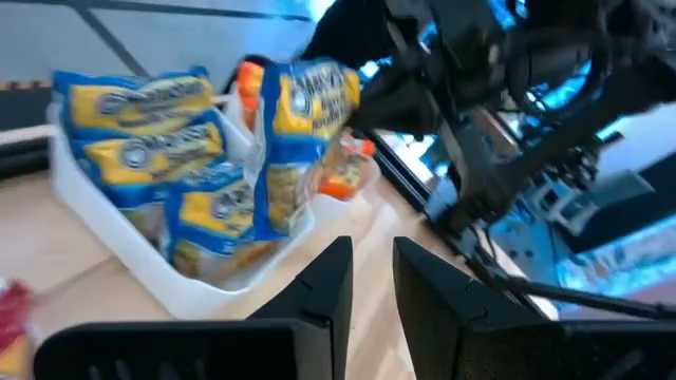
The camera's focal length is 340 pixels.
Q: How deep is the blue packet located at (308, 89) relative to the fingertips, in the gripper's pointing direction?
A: About 146mm.
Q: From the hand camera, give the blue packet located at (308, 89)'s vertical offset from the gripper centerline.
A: Up: 43mm.
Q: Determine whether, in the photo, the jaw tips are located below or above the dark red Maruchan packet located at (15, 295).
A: Above.
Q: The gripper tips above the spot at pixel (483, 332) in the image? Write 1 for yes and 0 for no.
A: 1.
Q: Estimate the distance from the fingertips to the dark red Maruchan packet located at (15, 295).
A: About 159mm.
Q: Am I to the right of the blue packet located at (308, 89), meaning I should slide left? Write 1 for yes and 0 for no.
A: 1
